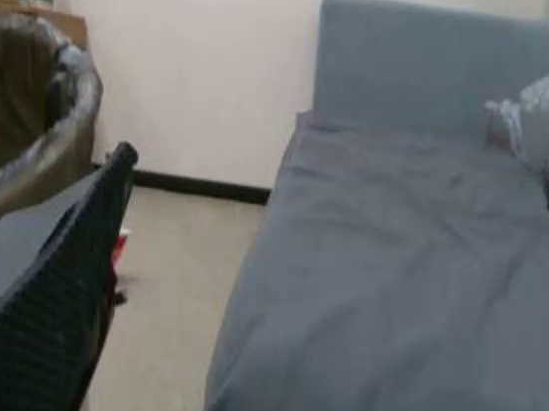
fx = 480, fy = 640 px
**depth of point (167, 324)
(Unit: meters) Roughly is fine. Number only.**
0.94

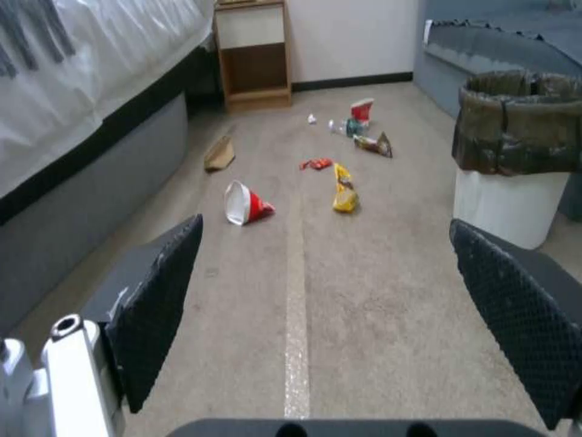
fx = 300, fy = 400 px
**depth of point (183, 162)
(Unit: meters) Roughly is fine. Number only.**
1.23

